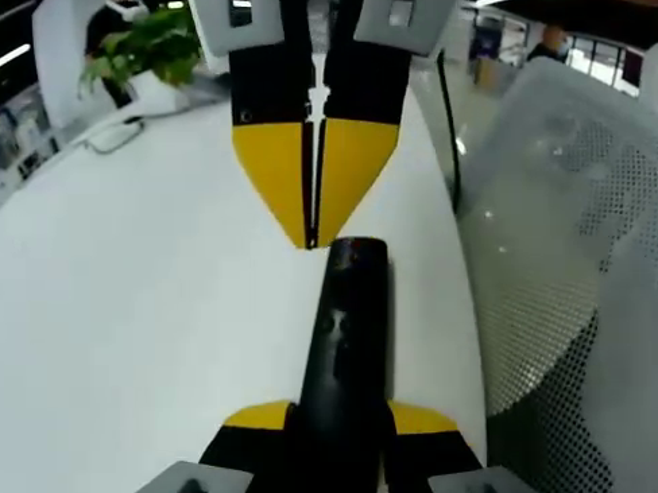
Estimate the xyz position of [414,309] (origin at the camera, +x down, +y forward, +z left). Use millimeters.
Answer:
(37, 161, -50)

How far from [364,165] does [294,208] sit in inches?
1.00

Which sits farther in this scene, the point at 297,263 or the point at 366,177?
the point at 297,263

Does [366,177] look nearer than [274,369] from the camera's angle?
Yes

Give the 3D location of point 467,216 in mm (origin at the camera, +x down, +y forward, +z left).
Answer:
(-27, 227, -120)

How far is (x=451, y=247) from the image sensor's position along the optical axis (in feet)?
0.64

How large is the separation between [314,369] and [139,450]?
0.11 m

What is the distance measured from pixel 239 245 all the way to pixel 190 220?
0.07m

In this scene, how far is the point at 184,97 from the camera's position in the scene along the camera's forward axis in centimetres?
53.7

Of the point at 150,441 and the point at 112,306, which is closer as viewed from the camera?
the point at 150,441

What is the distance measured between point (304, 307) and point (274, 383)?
0.163 ft

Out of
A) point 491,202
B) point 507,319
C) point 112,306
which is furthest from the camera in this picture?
point 491,202

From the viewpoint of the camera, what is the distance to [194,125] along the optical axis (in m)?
0.45

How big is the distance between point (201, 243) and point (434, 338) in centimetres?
18.4

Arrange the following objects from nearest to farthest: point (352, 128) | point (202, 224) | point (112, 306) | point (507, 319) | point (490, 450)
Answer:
point (352, 128)
point (490, 450)
point (507, 319)
point (112, 306)
point (202, 224)

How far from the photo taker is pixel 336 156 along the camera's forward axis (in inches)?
3.04

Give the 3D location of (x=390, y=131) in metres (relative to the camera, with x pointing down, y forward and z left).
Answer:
(-0.032, 0.073, -0.017)

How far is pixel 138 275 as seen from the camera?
19.3 centimetres

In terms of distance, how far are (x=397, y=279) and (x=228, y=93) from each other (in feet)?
2.02

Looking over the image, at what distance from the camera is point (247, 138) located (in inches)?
2.89

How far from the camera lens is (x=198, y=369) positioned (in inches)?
5.45

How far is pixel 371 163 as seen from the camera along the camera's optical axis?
3.07 inches

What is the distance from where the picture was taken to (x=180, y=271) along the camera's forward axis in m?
0.19
